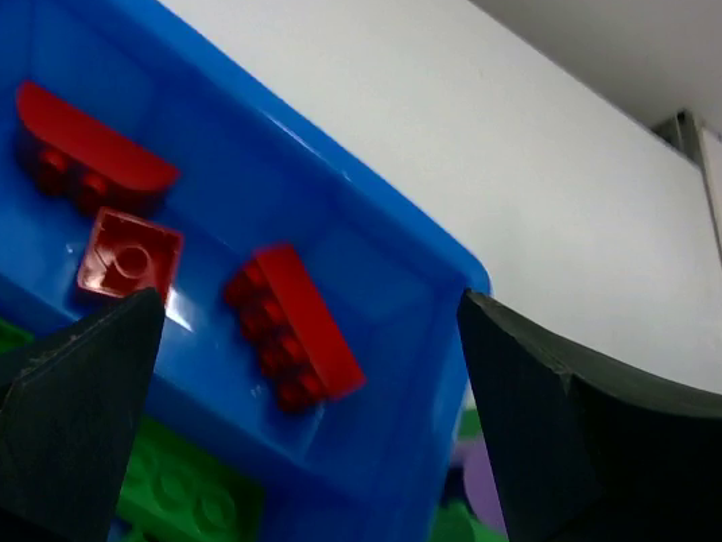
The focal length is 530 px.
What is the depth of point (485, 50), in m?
0.421
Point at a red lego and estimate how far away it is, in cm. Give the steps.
Position in the image: (303, 352)
Endpoints: (253, 258), (326, 398)
Size in the image = √((326 - 253)² + (398 - 258)²) = 158 px
True size ≈ 5.9 cm
Distance = focal length × true size / size in the image = 530 × 5.9 / 158 = 19.8 cm
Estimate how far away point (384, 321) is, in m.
0.227
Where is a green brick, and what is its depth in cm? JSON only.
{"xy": [183, 498], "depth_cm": 17.3}
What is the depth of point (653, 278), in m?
0.410
